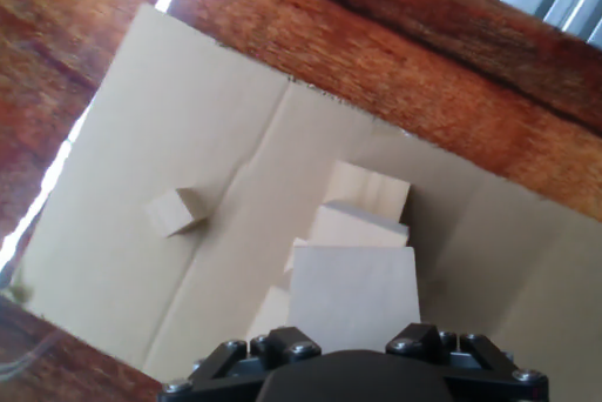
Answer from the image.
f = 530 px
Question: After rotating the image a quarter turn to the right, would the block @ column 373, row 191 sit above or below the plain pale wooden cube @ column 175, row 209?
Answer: Below.

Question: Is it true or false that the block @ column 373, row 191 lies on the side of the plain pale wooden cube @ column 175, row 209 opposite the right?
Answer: False.

